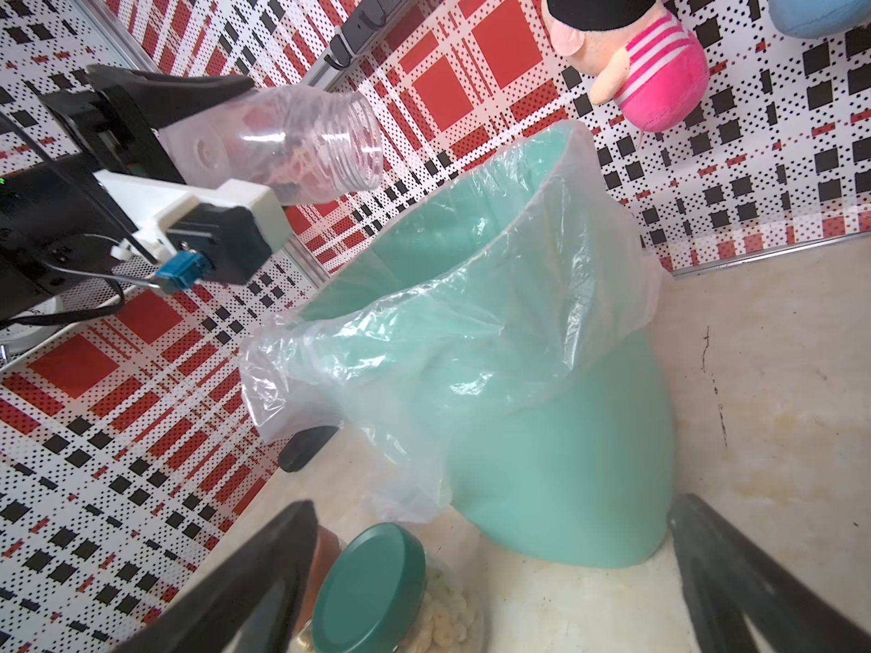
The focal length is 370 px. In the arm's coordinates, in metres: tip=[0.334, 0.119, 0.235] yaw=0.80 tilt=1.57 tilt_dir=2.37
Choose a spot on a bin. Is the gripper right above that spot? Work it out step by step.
Bin: pixel (558, 451)
Going straight down, the gripper lands: below the picture
Gap right in the picture ≈ 0.001 m
Gap up in the picture ≈ 0.090 m
Picture right, in the arm's axes = (cos(yaw), sin(yaw)) = (cos(0.80), sin(0.80)) = (0.697, 0.717)
Picture up, in the arm's axes = (-sin(yaw), cos(yaw)) = (-0.717, 0.697)
Move = gap right × picture right + gap up × picture up = 0.001 × (0.697, 0.717) + 0.090 × (-0.717, 0.697) = (-0.064, 0.063) m
Target = tip + move = (0.334, 0.119) + (-0.064, 0.063) = (0.270, 0.182) m
Length of the move = √((-0.064)² + 0.063²) = 0.090 m
Lined up (within 0.02 m)? 0.090 ≥ 0.02, so no
